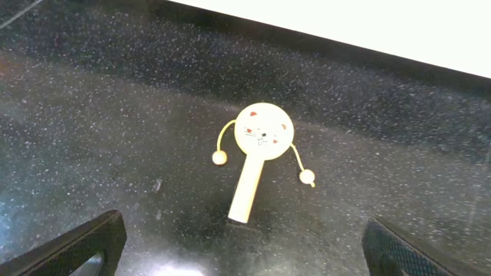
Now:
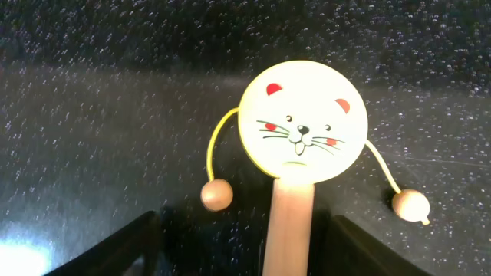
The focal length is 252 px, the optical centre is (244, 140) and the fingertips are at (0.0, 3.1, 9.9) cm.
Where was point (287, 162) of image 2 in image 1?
[253, 147]
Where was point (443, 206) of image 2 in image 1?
[323, 181]
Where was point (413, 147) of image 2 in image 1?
[315, 152]
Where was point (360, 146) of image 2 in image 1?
[288, 145]
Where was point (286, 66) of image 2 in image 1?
[261, 104]
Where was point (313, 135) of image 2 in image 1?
[267, 137]
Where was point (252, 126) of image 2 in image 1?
[241, 129]
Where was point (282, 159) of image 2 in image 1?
[251, 146]
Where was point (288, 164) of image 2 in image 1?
[254, 148]
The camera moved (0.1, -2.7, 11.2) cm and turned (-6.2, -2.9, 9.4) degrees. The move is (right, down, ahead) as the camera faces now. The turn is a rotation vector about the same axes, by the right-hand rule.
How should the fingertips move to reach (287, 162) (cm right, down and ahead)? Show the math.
In image 1: (253, 147)
Lens distortion: small
Corrected for the turn = (253, 147) rotated by (6.2, 2.9, -9.4) degrees = (265, 117)
Disparity in y = 117 - 162 = -45 px
Pixels from centre = 117 - 140 = -23 px
Depth = (focal length · move down - pixels from centre · move ahead) / disparity = (252 · (-2.7) - (-23) · 11.2) / (-45) = (-680.4 - (-257.6)) / (-45) = -422.8 / (-45) = 9.4 cm
Right of the camera = (x - centre x) · depth / focal length = (287 - 244) · 9.4 / 252 = 1.6 cm
Down from the camera = (y - centre y) · depth / focal length = (162 - 140) · 9.4 / 252 = 0.8 cm
Offset = (right, down, depth) - fingertips = (1.6, 0.8, 9.4) - (0.0, 3.1, 9.9) = (1.6, -2.3, -0.5) cm
If I closed now, would that point be between the fingertips? no
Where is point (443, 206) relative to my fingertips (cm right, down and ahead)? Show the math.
In image 1: (323, 181)
Lens distortion: small
Corrected for the turn = (323, 181) rotated by (6.2, 2.9, -9.4) degrees = (340, 139)
Disparity in x = 340 - 443 = -103 px
Pixels from centre = 340 - 244 = 96 px
Depth = (focal length · move right - pixels from centre · move ahead) / disparity = (252 · 0.1 - 96 · 11.2) / (-103) = (25.2 - 1075.2) / (-103) = -1050 / (-103) = 10.2 cm
Right of the camera = (x - centre x) · depth / focal length = (443 - 244) · 10.2 / 252 = 8.1 cm
Down from the camera = (y - centre y) · depth / focal length = (206 - 140) · 10.2 / 252 = 2.7 cm
Offset = (right, down, depth) - fingertips = (8.1, 2.7, 10.2) - (0.0, 3.1, 9.9) = (8.1, -0.4, 0.3) cm
If I closed now, would that point be between the fingertips? no
